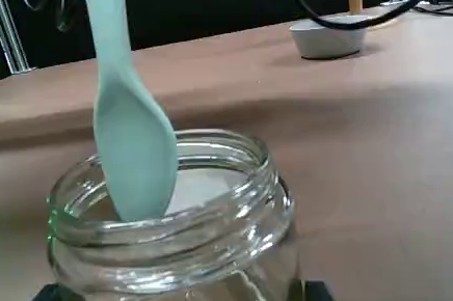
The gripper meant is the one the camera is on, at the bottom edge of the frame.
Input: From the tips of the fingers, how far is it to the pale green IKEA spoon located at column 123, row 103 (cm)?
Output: 7.6 centimeters
